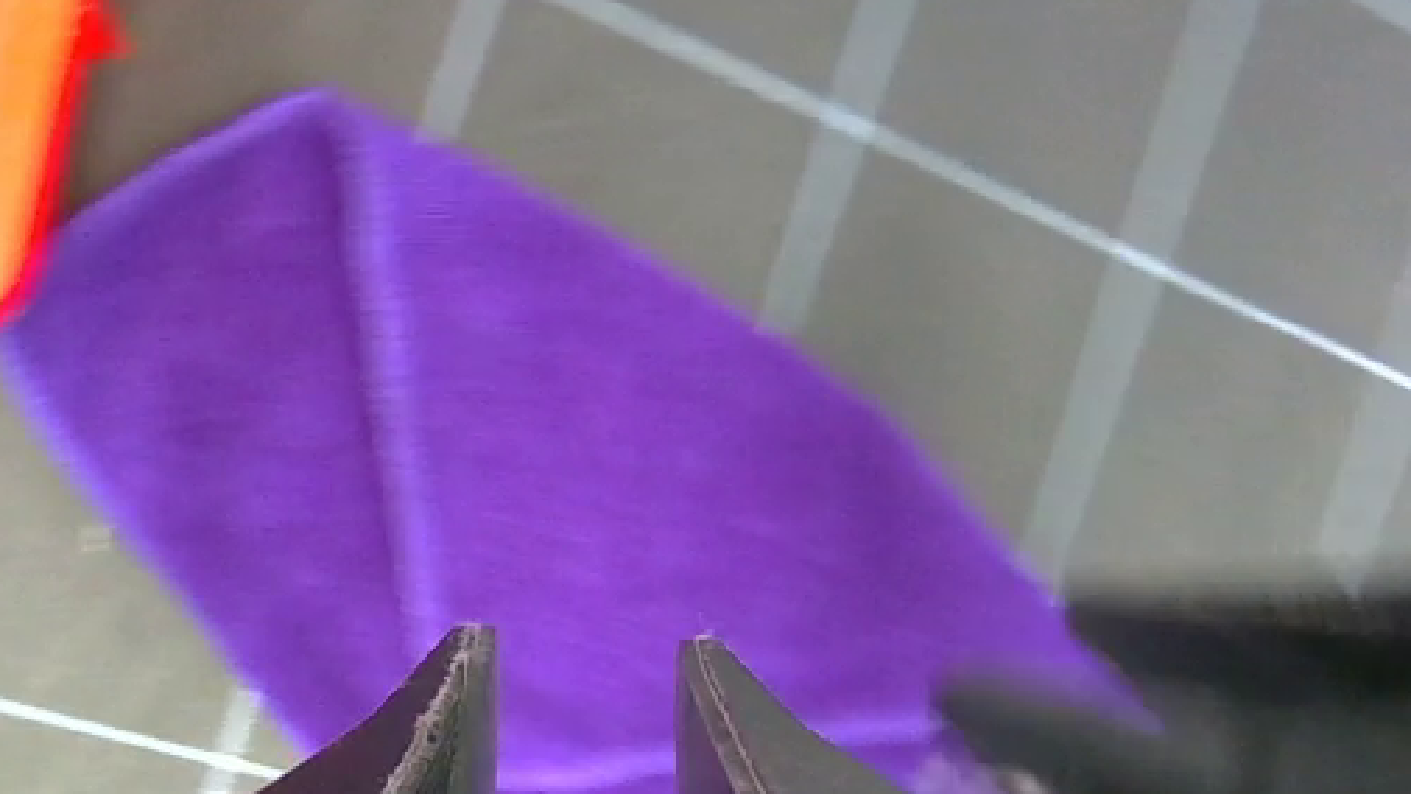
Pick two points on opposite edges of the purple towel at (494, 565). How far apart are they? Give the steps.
True size ≈ 15.7 cm
Edges: (326, 738), (738, 316)
Size in the image = √((738 - 326)² + (738 - 316)²) = 590 px
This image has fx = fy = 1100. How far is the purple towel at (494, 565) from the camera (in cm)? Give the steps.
Distance from the camera = focal length · true size / size in the image = 1100 · 15.7 / 590 = 29.3 cm
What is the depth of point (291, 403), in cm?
27.5
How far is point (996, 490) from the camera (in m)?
0.33
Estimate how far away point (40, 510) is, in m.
0.26
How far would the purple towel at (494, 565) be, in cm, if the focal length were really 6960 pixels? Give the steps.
Distance from the camera = focal length · true size / size in the image = 6960 · 15.7 / 590 = 185.2 cm
